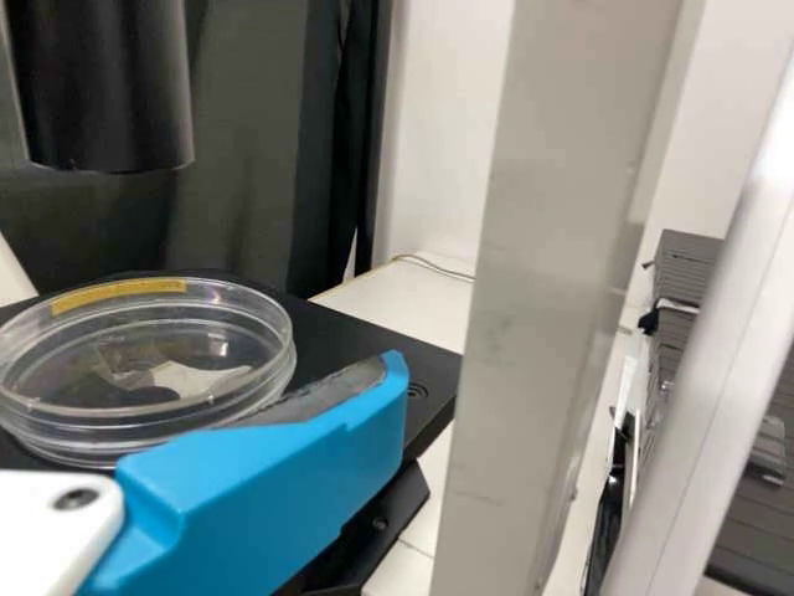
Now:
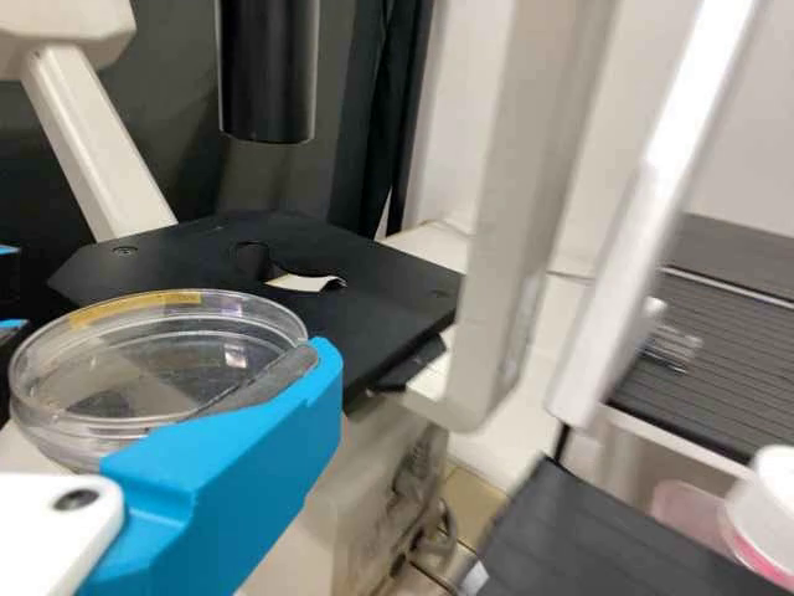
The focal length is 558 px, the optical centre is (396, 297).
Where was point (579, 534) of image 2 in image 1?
out of view
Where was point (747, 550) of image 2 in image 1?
out of view
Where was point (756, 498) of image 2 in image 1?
out of view
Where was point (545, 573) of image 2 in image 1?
out of view
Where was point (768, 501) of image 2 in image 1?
out of view
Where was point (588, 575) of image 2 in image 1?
out of view
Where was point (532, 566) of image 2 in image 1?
out of view
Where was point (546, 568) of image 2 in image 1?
out of view
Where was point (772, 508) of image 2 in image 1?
out of view
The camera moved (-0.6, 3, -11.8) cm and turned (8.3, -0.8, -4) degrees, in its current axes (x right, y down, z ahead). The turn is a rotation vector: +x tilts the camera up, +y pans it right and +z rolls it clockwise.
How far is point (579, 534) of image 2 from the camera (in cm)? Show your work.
Match in image 1: out of view, so can't triangulate
Depth ≈ 21.0 cm
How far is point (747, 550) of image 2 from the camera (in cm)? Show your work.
Match in image 1: out of view, so can't triangulate
Depth ≈ 21.3 cm
